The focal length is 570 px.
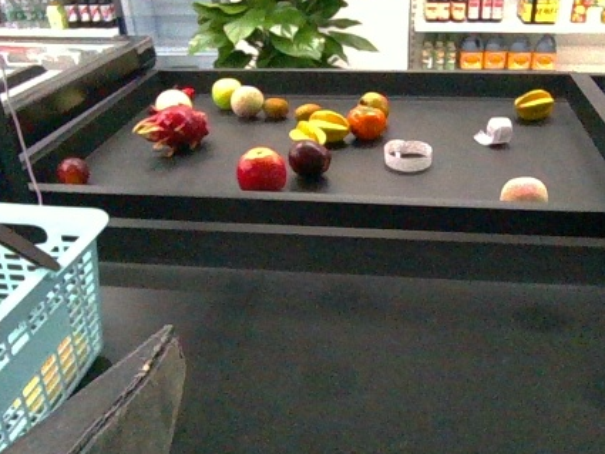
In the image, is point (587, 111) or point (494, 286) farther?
point (587, 111)

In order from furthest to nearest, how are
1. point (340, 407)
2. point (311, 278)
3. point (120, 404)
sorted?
1. point (311, 278)
2. point (340, 407)
3. point (120, 404)

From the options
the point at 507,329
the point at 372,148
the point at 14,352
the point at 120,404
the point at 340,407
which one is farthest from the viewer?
the point at 372,148

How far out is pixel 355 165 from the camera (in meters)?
1.13

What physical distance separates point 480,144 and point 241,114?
0.57m

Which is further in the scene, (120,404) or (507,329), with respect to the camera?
(507,329)

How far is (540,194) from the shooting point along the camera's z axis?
91.2 cm

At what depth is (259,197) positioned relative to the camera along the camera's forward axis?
899 millimetres

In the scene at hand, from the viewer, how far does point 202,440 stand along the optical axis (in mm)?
611

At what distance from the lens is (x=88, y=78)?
1.32 m

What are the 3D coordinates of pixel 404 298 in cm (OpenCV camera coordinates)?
(14.3, 9.8, 77.9)

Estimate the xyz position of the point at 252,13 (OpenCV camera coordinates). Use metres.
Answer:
(-0.182, -0.794, 2.109)

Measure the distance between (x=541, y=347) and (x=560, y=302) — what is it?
3.89 inches

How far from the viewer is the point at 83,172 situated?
3.652 feet

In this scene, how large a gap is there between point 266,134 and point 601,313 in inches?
31.44

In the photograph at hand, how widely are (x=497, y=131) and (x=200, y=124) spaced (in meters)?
0.63

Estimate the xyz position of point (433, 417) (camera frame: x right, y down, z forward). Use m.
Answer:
(0.143, 0.207, 0.608)

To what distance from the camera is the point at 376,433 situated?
0.60m

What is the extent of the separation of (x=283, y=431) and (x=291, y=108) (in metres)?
0.94

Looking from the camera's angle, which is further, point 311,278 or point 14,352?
point 311,278

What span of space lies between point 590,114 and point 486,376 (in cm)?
79.6

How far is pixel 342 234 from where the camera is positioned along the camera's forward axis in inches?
31.93

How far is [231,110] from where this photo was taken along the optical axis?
1.41m
